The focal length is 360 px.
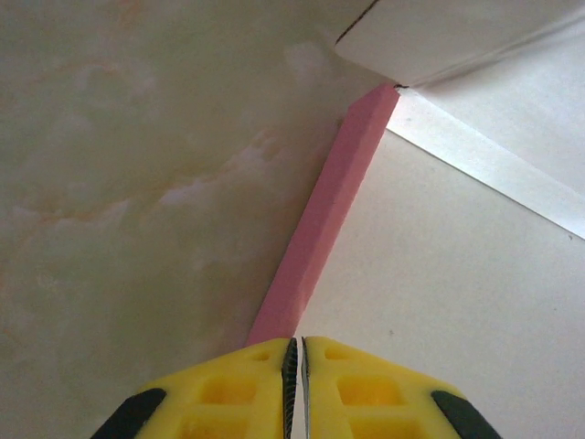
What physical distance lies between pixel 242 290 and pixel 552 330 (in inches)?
5.32

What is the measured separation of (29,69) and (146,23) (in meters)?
0.035

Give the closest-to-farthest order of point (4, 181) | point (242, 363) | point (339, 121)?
point (242, 363)
point (4, 181)
point (339, 121)

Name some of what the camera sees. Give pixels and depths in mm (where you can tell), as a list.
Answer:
- paler white band (484,155)
- marbled greenish tabletop (138,183): 108 mm

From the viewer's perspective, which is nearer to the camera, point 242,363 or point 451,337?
point 242,363

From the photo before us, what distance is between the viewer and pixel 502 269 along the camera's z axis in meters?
0.144

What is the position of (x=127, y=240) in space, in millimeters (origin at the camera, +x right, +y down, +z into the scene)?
(-50, 6, 108)

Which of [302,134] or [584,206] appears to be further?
[584,206]

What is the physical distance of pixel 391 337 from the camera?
0.437 feet

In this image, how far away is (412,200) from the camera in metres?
0.132

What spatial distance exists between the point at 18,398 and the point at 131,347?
0.033m

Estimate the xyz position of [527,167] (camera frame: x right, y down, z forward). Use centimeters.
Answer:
(8.8, -1.9, 13.4)

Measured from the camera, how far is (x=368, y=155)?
10.5 centimetres

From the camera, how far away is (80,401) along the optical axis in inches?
4.24

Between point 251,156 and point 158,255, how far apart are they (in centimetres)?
4.3

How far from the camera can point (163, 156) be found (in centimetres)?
11.0

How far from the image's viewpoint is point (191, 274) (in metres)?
0.114

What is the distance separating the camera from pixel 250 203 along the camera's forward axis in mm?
117
